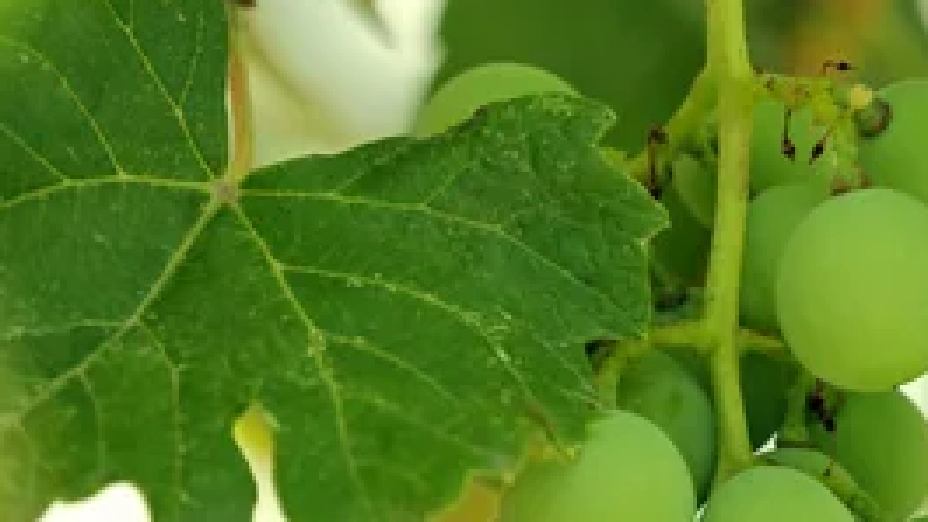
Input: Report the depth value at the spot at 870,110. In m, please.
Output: 0.348 m.
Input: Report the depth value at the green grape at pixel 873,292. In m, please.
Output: 0.336 m.
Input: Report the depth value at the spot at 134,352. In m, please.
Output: 0.353 m.
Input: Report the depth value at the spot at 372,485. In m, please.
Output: 0.349 m.
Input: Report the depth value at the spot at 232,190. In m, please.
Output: 0.362 m.
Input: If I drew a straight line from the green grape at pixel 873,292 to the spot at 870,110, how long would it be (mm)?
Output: 20 mm.
